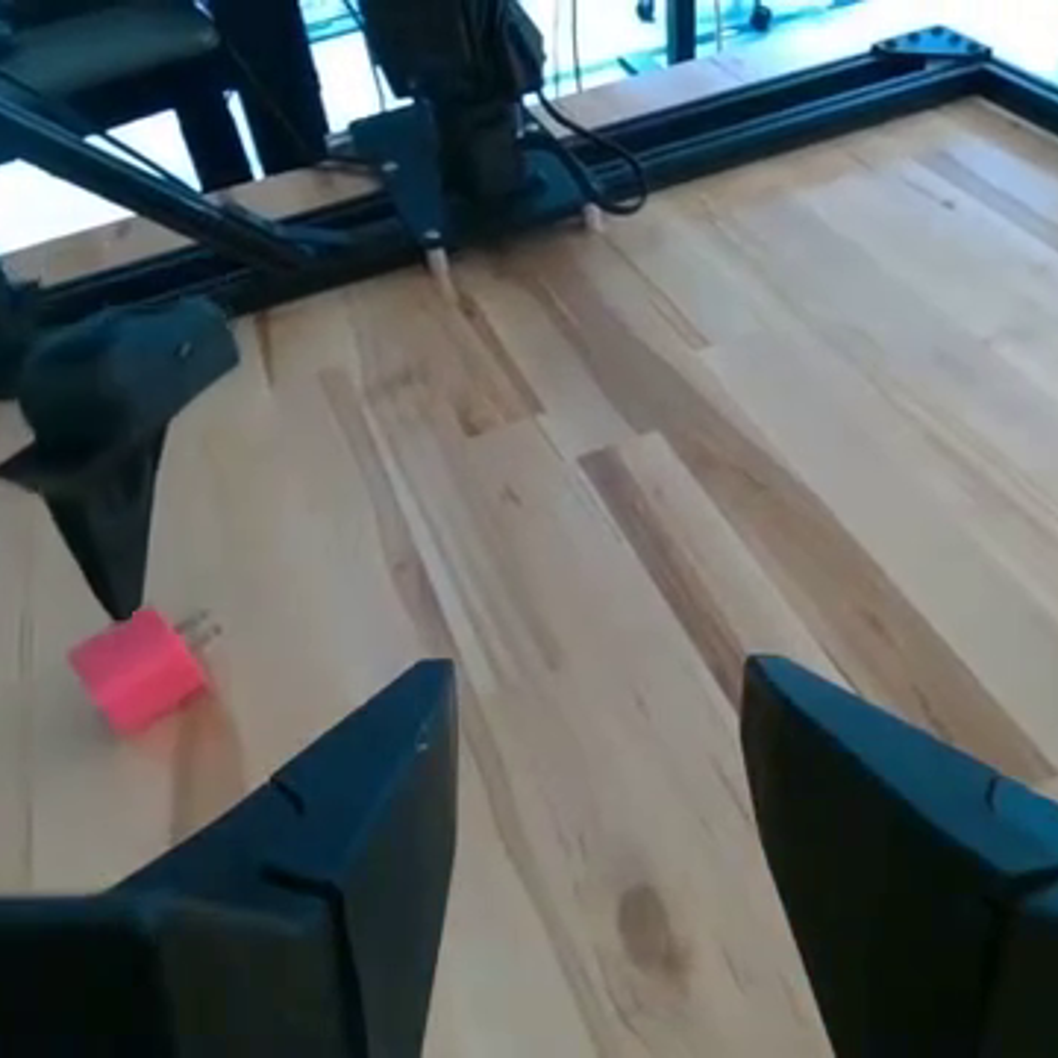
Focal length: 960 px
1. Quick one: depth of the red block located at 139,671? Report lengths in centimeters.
37.7 cm.
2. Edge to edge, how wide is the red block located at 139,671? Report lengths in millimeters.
41 mm.
